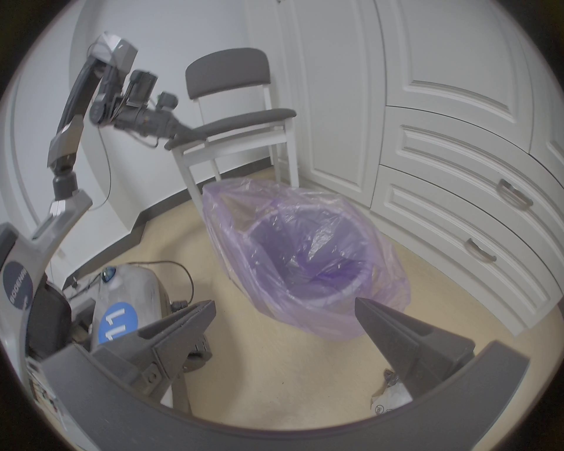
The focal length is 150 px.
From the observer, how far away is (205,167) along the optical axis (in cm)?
98.8

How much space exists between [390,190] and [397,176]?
5.6 centimetres

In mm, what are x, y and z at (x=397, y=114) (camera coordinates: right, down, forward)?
(316, -303, 294)

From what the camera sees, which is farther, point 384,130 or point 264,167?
point 264,167

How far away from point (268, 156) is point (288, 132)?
3.045 ft

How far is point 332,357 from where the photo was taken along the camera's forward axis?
278 millimetres

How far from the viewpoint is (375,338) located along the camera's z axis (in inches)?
2.45

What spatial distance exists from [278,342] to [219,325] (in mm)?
178

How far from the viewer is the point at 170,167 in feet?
2.856

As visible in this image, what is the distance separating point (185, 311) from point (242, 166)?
126.2cm

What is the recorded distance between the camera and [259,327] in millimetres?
359

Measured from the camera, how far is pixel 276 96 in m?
0.665

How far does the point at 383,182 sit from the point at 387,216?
12.5 centimetres

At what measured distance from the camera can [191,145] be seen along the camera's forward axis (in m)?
0.359

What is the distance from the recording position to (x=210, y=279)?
497 millimetres

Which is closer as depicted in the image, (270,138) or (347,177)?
(270,138)

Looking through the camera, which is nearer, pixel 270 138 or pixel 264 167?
pixel 270 138

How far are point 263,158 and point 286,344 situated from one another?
1.286 m

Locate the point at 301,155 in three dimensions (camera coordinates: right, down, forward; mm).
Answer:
(101, -372, 757)

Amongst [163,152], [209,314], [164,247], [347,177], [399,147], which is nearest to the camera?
[209,314]

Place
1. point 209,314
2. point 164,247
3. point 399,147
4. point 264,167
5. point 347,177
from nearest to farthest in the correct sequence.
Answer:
point 209,314, point 399,147, point 347,177, point 164,247, point 264,167

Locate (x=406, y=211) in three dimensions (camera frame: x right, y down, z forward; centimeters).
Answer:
(40.7, -4.5, 41.1)

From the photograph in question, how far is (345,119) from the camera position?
44.5 cm
